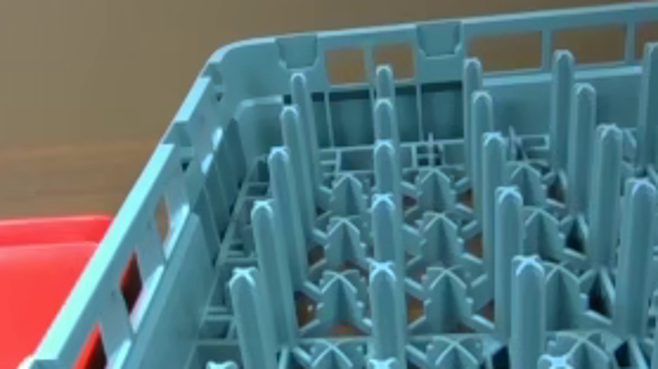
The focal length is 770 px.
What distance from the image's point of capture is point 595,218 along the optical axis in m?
0.401

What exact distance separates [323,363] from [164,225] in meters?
0.111

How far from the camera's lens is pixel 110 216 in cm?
53.4

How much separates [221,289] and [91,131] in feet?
0.941

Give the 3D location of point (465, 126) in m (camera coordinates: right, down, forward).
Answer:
(0.089, -0.039, 0.515)

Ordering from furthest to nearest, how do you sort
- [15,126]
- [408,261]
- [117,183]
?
[15,126] → [117,183] → [408,261]

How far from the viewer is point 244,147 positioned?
0.527 metres

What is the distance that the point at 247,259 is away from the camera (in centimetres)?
43.8

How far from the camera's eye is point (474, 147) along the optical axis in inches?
19.29

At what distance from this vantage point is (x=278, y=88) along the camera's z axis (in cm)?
53.5

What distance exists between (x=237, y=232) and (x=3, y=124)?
11.87 inches

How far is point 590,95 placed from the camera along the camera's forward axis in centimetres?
47.5

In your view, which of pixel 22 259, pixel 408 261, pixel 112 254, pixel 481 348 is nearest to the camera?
pixel 112 254

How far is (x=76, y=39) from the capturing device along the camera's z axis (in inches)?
24.06

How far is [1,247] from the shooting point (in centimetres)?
50.4

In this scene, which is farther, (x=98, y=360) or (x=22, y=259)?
(x=22, y=259)

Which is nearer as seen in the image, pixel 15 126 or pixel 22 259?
pixel 22 259

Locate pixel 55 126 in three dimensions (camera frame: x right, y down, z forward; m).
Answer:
(-0.237, -0.050, 0.650)

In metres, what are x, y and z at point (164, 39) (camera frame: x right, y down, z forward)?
(-0.133, -0.118, 0.609)

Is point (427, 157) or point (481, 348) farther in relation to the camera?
point (427, 157)

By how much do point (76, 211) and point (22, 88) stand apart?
0.155 meters

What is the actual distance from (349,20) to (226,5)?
0.097 meters

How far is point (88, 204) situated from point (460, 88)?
0.278 meters
